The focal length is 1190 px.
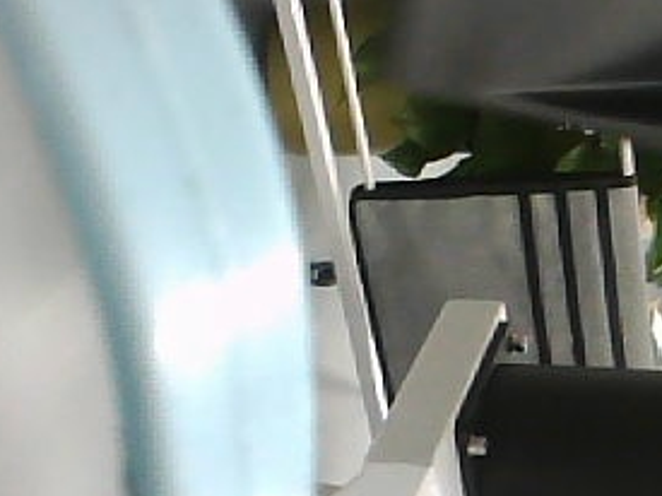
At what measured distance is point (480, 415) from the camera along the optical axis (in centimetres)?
45.0

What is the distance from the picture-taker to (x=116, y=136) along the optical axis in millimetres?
70

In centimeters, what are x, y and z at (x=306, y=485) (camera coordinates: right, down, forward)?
(-0.2, 1.6, 7.9)

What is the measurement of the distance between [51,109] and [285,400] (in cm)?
2.4

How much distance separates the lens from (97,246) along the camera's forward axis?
2.78 inches

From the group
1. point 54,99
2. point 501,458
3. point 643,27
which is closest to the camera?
point 54,99

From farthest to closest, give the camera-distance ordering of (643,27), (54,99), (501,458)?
(501,458) > (643,27) > (54,99)

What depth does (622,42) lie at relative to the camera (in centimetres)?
17.5

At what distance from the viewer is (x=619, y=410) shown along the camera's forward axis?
1.441 feet

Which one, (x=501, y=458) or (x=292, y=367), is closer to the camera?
(x=292, y=367)

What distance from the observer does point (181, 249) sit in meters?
0.071

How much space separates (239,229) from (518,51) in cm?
10.7

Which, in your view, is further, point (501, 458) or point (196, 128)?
point (501, 458)

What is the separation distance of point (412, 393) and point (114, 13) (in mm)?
397

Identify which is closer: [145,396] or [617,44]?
[145,396]

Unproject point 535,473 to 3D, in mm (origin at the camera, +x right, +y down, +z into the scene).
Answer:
(74, 82, 438)

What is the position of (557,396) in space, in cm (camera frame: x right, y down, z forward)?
(8.4, 5.5, 45.0)

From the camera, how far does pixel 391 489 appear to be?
0.414m

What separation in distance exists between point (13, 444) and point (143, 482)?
1508mm

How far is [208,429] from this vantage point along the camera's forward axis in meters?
0.074

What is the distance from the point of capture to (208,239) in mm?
72

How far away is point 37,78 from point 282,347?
23 mm
